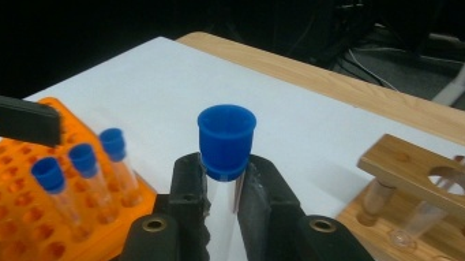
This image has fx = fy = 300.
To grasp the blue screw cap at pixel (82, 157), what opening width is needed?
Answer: 14 mm
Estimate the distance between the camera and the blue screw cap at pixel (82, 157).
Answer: 182 mm
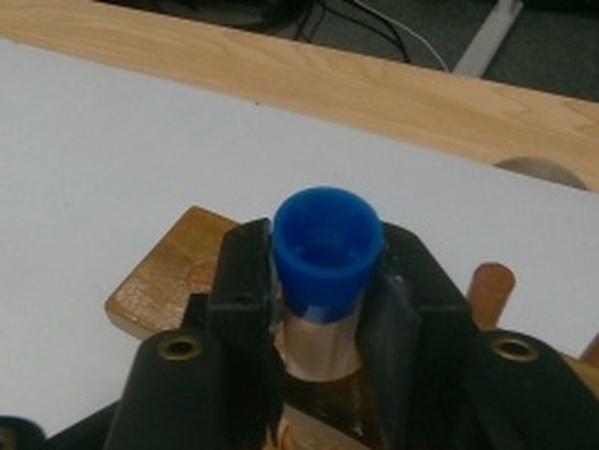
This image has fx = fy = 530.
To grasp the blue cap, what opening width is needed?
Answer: 16 mm
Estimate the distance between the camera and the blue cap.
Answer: 91 mm
